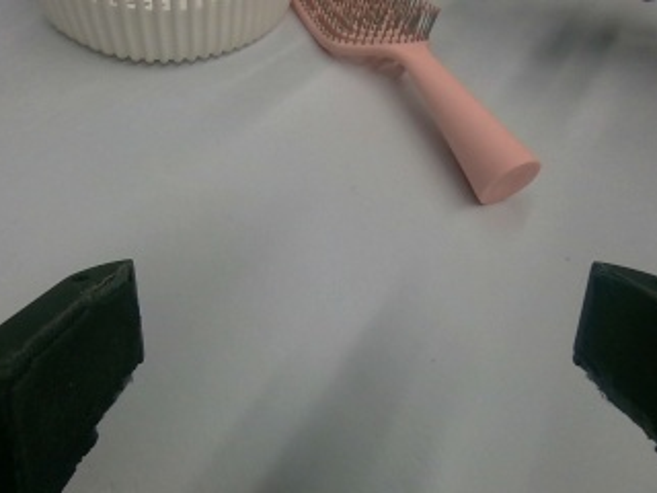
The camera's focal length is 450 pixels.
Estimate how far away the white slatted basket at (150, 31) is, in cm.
23.7
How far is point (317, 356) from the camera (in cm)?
16.1
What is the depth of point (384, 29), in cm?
26.9
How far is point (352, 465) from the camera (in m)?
0.142
